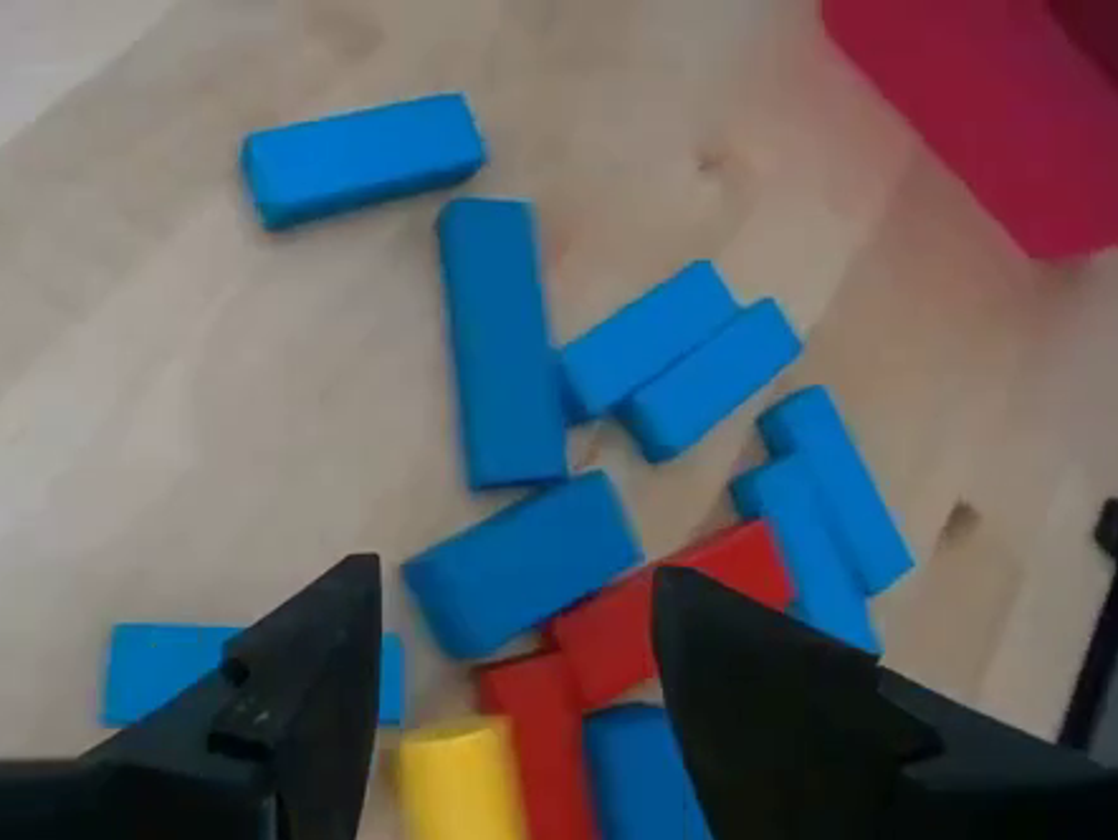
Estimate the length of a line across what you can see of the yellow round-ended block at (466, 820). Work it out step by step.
True size: about 2.9 cm
Edges: (408, 832), (520, 811)
Size in pixels = sqrt((520 - 408)^2 + (832 - 811)^2) = 114 px
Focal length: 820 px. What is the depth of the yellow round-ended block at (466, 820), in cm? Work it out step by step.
Distance from the camera = focal length * true size / size in pixels = 820 * 2.9 / 114 = 20.9 cm
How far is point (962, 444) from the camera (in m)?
0.34
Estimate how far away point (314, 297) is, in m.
0.25
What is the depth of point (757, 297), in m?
0.31
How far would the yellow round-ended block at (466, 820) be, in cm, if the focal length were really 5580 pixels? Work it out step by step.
Distance from the camera = focal length * true size / size in pixels = 5580 * 2.9 / 114 = 141.9 cm
